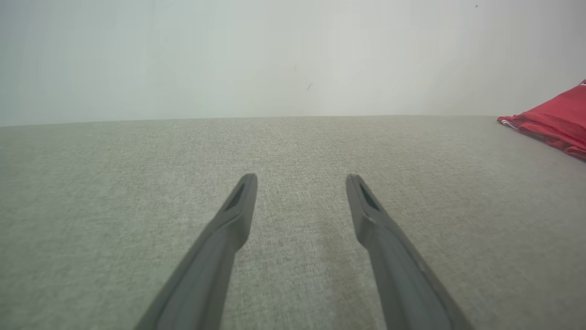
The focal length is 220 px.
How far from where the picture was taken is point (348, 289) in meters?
0.098

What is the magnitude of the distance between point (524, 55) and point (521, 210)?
78.0 cm

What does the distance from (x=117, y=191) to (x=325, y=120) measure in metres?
0.237

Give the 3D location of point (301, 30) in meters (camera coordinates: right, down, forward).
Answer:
(0.015, -0.272, 0.416)

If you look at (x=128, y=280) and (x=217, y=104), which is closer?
(x=128, y=280)

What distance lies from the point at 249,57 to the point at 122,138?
0.952 ft

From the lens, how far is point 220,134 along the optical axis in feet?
0.727

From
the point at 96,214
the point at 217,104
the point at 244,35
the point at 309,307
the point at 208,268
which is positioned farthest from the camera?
the point at 217,104

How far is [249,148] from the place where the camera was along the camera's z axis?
0.198 metres

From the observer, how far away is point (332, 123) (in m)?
0.287

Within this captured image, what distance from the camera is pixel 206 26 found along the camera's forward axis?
36.9 cm

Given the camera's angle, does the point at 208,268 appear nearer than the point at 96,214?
Yes

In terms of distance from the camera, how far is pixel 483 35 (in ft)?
1.759

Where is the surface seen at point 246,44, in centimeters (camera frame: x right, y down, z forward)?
(-8.6, -23.7, 40.1)

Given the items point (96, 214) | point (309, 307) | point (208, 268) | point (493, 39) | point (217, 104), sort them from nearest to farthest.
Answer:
point (208, 268) < point (309, 307) < point (96, 214) < point (217, 104) < point (493, 39)

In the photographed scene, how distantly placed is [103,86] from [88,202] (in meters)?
0.358

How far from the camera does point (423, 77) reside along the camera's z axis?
0.548m

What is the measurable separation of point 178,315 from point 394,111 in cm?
63.0

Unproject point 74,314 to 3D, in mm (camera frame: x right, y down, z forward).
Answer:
(-84, 54, 79)

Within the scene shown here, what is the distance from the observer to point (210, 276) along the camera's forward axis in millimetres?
65

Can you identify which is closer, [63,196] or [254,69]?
[63,196]

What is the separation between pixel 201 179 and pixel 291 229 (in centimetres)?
7.4

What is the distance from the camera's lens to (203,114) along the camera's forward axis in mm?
440
